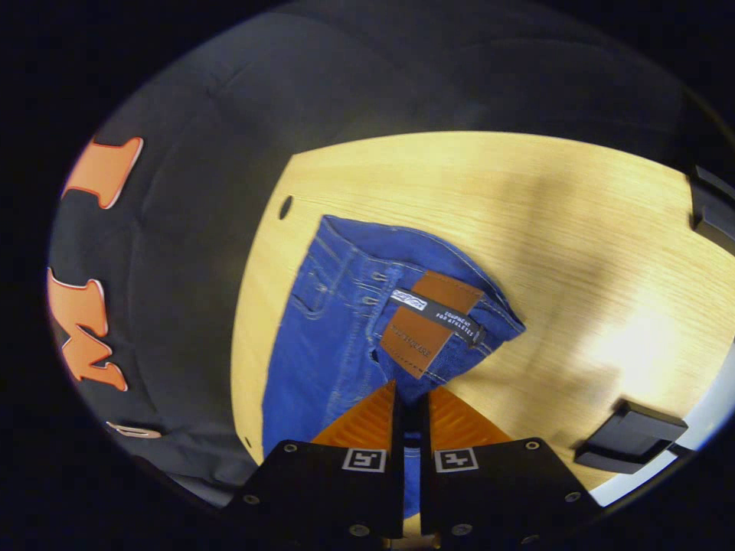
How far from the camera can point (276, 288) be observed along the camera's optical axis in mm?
389

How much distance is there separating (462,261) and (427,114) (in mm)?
560

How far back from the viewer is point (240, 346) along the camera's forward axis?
1.737ft

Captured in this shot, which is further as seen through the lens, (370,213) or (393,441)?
(370,213)

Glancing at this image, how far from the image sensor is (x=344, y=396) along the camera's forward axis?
213 millimetres

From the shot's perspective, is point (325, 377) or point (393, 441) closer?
point (393, 441)

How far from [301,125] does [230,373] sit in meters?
0.80

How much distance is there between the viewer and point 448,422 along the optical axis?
8.5 centimetres

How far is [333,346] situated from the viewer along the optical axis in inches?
9.52

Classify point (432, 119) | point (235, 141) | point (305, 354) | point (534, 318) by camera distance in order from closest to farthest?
point (534, 318), point (305, 354), point (235, 141), point (432, 119)

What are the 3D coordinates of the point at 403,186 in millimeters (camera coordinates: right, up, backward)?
(34, 101, -228)

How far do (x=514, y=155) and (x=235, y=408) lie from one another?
0.95 metres

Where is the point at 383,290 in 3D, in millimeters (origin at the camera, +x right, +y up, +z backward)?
(13, -14, -203)

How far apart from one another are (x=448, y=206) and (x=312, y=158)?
1.103 ft

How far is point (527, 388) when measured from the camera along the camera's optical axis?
118 millimetres

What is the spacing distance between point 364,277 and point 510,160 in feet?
0.57

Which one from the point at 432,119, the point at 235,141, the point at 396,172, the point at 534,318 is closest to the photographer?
the point at 534,318

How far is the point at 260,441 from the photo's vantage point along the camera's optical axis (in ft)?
1.50

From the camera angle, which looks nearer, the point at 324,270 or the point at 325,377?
the point at 325,377

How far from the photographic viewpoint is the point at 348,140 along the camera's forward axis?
0.57m

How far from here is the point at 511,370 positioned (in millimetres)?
129

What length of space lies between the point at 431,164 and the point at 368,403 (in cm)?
22.7

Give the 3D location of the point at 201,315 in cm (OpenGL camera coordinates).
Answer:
(-42.9, -10.9, -51.3)
